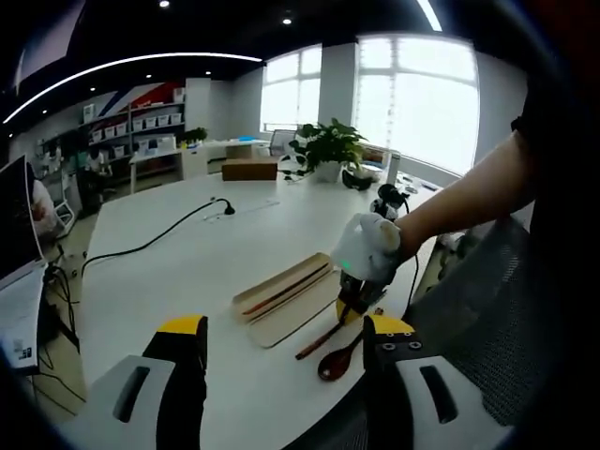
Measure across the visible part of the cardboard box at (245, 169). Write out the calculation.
Physical size ≈ 29.1 cm
Endpoints: (222, 169), (277, 169)
Apparent size = 277 - 222 = 55 px
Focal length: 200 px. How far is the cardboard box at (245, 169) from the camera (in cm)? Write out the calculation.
Distance from the camera = focal length × physical size / apparent size = 200 × 29.1 / 55 = 105.8 cm
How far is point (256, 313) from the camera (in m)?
0.315
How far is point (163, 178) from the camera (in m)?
3.614
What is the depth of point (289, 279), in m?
0.396
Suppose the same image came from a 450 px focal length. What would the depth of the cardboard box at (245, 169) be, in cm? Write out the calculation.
Distance from the camera = focal length × physical size / apparent size = 450 × 29.1 / 55 = 238.1 cm
